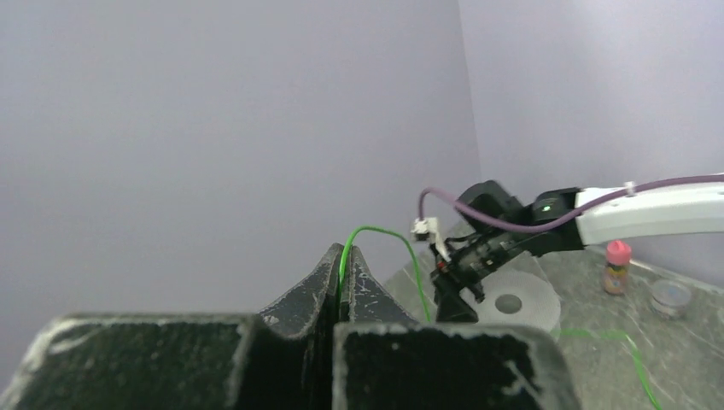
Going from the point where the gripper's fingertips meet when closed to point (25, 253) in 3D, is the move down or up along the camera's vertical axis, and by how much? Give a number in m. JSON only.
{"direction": "down", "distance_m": 0.052}

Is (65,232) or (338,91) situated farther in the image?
(338,91)

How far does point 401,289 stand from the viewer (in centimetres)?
99.6

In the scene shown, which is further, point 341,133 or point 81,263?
point 341,133

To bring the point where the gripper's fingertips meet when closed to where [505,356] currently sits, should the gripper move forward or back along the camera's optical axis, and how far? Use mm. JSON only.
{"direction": "back", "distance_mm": 117}

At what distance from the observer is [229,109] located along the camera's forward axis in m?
0.67

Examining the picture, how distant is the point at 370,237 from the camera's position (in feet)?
3.18

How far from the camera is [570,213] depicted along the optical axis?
45.1cm

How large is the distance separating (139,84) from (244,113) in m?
0.17

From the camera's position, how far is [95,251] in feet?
2.00

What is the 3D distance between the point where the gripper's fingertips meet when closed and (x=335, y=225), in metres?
0.74

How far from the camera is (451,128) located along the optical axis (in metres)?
1.03

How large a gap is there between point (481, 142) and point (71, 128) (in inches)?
38.20

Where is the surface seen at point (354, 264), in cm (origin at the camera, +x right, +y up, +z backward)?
(-0.2, -1.8, -11.7)

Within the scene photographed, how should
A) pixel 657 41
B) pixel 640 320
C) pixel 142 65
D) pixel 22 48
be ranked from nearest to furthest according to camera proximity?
pixel 22 48, pixel 142 65, pixel 657 41, pixel 640 320

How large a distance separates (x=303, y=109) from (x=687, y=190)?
62.4 cm

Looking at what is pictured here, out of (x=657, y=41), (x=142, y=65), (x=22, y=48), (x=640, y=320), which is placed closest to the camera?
(x=22, y=48)

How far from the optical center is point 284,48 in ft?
2.29

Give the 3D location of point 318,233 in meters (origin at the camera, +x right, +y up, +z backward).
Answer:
(-0.101, -0.061, -0.866)

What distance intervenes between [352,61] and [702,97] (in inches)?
25.66

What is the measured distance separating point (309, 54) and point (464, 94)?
1.596 ft

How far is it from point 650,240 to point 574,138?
294 mm

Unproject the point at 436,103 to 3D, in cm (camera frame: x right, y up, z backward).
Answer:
(19.9, 27.2, -96.8)

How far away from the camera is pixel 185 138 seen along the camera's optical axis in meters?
0.64

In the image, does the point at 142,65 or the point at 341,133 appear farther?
the point at 341,133

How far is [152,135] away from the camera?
61.2 cm

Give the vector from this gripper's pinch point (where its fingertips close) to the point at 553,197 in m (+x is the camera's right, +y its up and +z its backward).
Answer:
(0.267, 0.030, -0.348)
